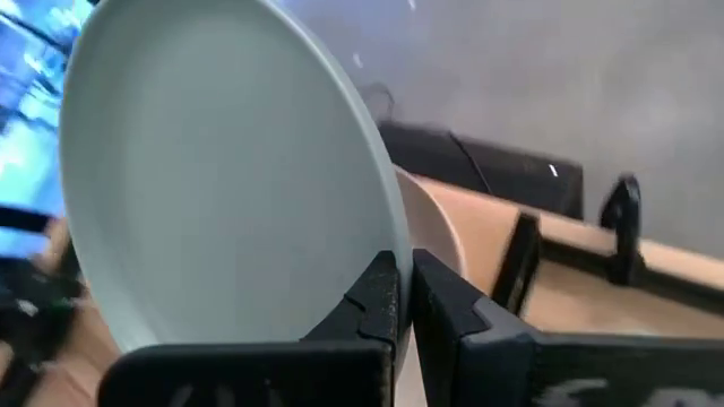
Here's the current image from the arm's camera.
quick q: the grey-blue plate at pixel 226,170 farther from cam than pixel 560,102? Reply YES or NO.
NO

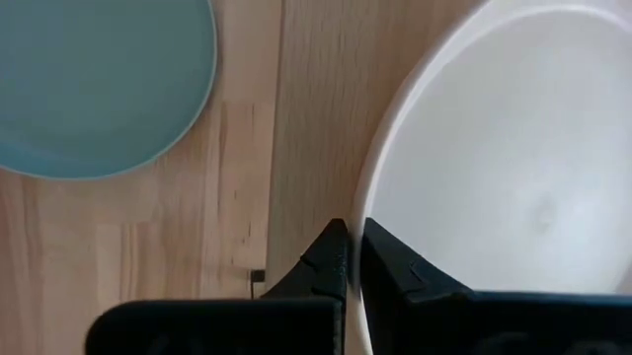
quick q: pixel 103,230 farther from cam than the white plate at pixel 494,168? Reply YES or NO.
YES

